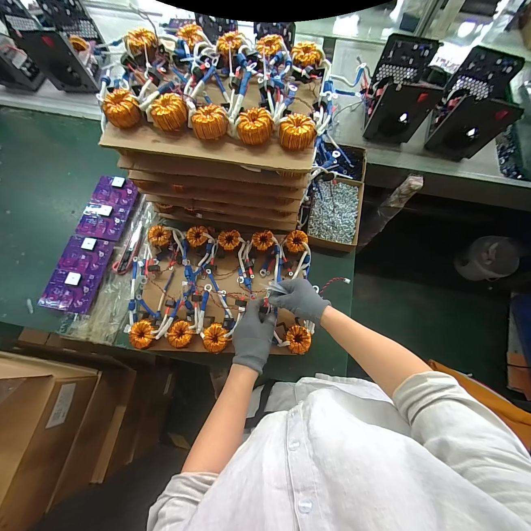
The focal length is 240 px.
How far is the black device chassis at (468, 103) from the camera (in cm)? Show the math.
Endpoints: (492, 49), (459, 160)
Real size ~ 35.4 cm
Size in pixels = sqrt((492 - 459)**2 + (160 - 49)**2) = 116 px
Distance from the camera = focal length * real size / size in pixels = 240 * 35.4 / 116 = 73.2 cm
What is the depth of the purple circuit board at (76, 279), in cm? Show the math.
Endpoints: (95, 238), (61, 311)
Real size ~ 21.1 cm
Size in pixels = sqrt((95 - 61)**2 + (311 - 238)**2) = 81 px
Distance from the camera = focal length * real size / size in pixels = 240 * 21.1 / 81 = 62.5 cm
